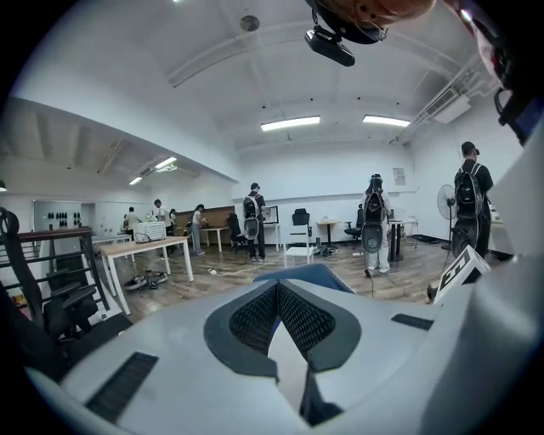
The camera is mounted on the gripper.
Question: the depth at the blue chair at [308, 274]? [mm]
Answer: 386 millimeters

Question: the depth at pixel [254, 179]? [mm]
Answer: 3703 millimeters

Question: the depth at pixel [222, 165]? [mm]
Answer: 2776 millimeters

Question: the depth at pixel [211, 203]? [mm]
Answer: 4073 millimeters

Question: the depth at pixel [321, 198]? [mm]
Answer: 3475 millimeters

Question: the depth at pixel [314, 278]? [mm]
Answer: 380 millimeters

